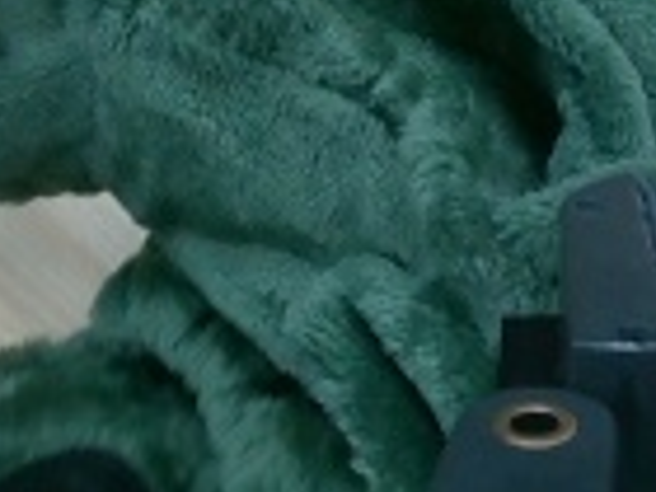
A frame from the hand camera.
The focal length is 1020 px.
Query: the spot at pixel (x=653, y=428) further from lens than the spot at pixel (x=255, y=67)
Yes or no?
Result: No.
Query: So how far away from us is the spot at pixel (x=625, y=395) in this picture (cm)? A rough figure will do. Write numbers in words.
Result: Eight centimetres.
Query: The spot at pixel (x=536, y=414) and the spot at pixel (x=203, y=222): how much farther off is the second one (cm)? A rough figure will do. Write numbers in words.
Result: Nine centimetres.
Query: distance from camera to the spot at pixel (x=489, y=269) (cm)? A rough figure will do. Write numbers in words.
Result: Eleven centimetres.
